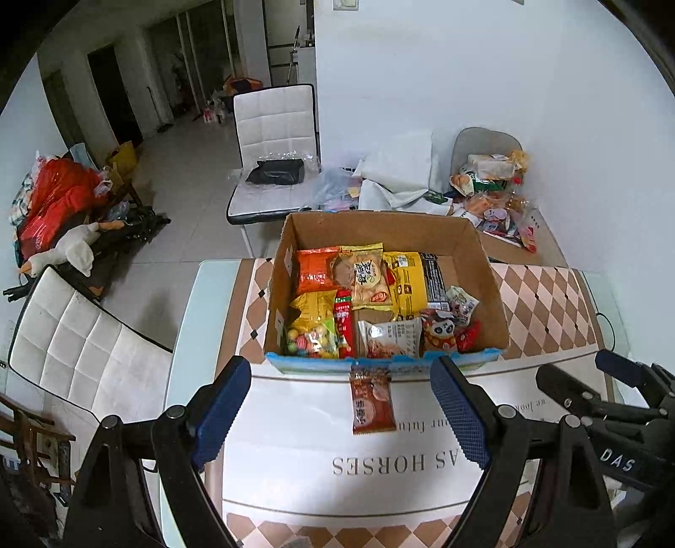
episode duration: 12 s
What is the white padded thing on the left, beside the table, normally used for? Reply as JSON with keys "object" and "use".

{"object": "chair", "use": "sitting on"}

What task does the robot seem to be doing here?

moving packets into or out of a box

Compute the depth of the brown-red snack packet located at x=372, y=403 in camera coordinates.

roughly 351 mm

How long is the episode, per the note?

12 s

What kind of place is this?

a room in a home, likely a dining area

